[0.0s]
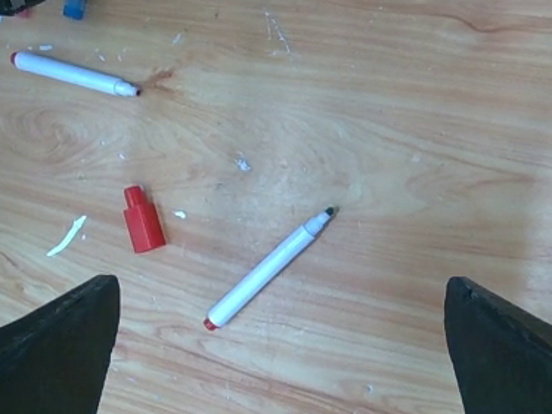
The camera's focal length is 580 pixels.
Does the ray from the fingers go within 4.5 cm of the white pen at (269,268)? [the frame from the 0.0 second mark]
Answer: No.
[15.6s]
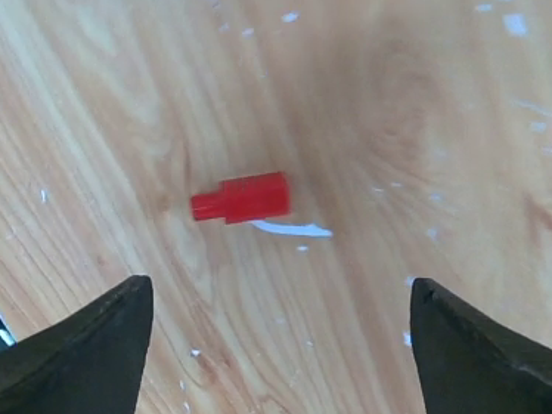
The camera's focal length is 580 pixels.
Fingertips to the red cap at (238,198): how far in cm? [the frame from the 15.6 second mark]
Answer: The gap from the gripper tips to the red cap at (238,198) is around 5.5 cm.
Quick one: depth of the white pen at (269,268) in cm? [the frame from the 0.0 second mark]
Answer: The white pen at (269,268) lies at roughly 27.5 cm from the camera.
